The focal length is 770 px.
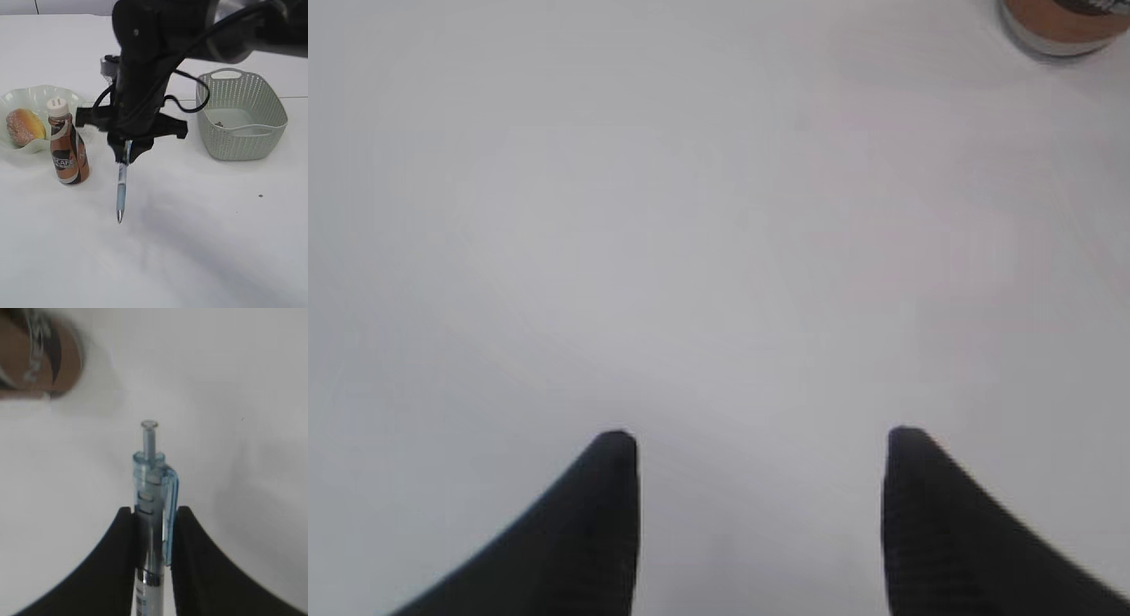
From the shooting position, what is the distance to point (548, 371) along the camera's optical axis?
301 millimetres

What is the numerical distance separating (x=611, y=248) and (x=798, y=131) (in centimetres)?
9.2

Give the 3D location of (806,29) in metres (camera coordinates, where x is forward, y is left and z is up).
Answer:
(0.328, -0.038, 0.119)

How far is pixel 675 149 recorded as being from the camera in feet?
1.037

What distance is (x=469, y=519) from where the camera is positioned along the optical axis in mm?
292

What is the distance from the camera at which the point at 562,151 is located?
1.025ft

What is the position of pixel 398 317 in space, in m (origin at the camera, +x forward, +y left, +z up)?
(0.299, 0.120, -0.003)

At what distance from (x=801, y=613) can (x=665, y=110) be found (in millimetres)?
204

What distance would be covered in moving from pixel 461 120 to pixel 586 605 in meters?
0.261

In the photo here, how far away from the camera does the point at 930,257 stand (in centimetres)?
31.9

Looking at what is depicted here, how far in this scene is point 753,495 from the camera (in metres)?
0.301

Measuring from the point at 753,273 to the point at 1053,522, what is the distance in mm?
155

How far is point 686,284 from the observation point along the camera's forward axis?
0.309 metres

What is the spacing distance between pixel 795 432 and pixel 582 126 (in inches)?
5.86

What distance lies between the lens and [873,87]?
327 mm

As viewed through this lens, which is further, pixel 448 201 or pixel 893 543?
pixel 448 201

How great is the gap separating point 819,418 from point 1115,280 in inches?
5.53

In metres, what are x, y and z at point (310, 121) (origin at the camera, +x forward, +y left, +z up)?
(0.306, 0.157, 0.072)

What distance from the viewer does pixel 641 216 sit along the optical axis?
12.26 inches

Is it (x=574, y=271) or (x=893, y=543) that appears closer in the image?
(x=893, y=543)
